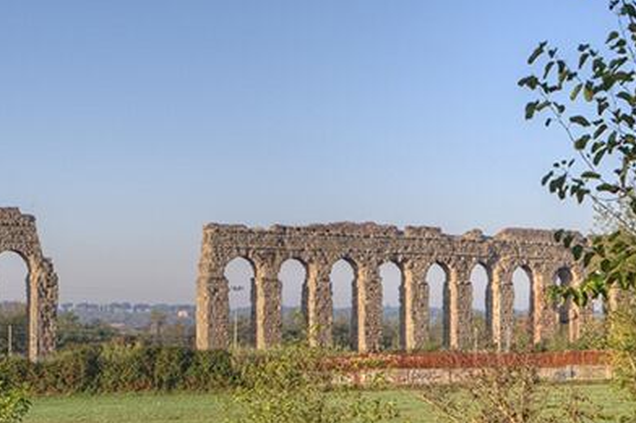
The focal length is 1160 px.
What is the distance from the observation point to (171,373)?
44.1 m

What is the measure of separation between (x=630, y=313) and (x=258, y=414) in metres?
5.85

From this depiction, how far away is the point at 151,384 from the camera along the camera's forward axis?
43.6m

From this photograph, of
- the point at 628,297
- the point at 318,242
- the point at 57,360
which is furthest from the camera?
the point at 318,242

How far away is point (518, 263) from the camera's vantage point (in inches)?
2775

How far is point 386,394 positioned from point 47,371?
511 inches

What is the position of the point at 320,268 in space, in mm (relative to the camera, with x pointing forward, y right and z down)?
(62018, 91, 3044)

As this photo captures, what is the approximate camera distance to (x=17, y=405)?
15.3 m

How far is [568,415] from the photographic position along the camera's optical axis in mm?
17279

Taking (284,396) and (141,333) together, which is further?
(141,333)

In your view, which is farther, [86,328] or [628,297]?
[86,328]

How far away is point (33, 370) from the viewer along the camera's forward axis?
137ft

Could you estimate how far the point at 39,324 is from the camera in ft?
168

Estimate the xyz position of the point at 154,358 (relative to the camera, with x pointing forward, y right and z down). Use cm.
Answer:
(4428, -631, 573)

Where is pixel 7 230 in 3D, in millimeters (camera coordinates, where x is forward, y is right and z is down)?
(51862, -14219, 849)

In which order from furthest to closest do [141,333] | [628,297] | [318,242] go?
[141,333], [318,242], [628,297]

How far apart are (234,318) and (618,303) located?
42154mm

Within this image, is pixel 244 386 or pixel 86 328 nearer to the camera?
pixel 244 386

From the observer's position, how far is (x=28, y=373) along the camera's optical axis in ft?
135

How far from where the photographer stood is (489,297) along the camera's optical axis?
70.2 meters

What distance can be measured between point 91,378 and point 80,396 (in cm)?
131

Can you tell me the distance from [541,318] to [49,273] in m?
31.9

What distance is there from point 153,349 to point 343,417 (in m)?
26.8
